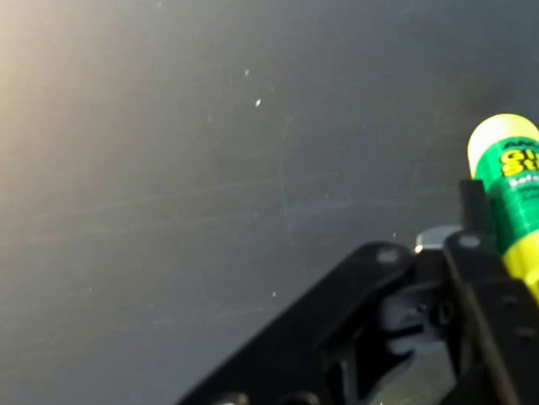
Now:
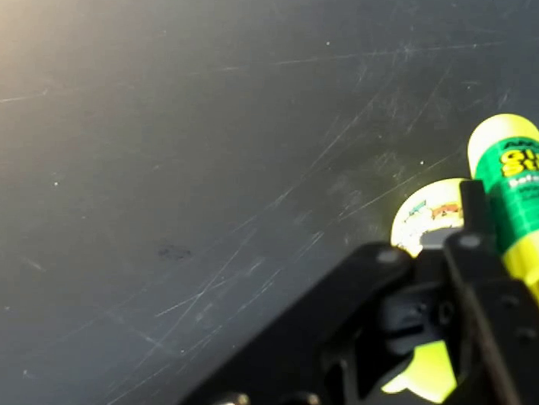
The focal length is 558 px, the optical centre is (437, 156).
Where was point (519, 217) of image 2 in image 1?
moved
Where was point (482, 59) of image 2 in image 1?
hidden
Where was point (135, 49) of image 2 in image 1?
[55, 307]
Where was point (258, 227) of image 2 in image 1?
out of view
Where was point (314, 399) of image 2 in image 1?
on the gripper
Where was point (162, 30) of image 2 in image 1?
[87, 288]
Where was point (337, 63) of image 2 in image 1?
hidden
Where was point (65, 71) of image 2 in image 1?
out of view
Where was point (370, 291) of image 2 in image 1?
on the gripper
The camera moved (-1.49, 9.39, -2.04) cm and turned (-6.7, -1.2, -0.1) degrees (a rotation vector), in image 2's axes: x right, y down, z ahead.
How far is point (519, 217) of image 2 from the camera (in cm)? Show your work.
Match in image 1: it moved, so can't triangulate
Estimated depth: about 15.5 cm
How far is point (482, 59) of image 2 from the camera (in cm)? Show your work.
Match in image 1: hidden, so can't triangulate
Estimated depth: about 30.4 cm
